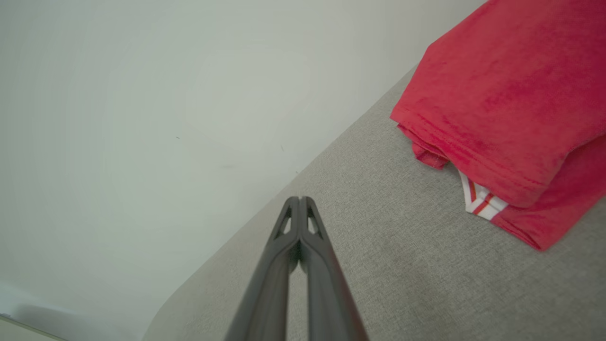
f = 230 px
[request] From where this photo was taken, how far away is the spot at (x=438, y=283), in centimetres?
[reply] Approximately 15.7 cm.
[request] Tell me how far into the scene the spot at (x=521, y=240) sits, measured from the camera. Answer in centimetres.
[reply] Looks like 13.7 cm.
[request] Would the spot at (x=405, y=291) be more than 10 cm from the camera in this shot?
[reply] yep
[request] closer one? the spot at (x=372, y=275) / the spot at (x=538, y=303)
[reply] The spot at (x=538, y=303), I think.
[request] Estimate, in the real 3D scene, the distance from the spot at (x=405, y=291) to the spot at (x=414, y=287). Answer in centimetres.
[reply] Around 0.7 cm.
[request] The spot at (x=533, y=252) — depth, in centimetres?
[reply] I'd estimate 12.9 cm.
[request] Judge whether the spot at (x=414, y=287) lies more than 42 cm away from the camera.
[reply] nope
[request] Let me check the distance from the spot at (x=533, y=252) to the spot at (x=372, y=275). Answer in centimetres.
[reply] 10.8 cm or so.
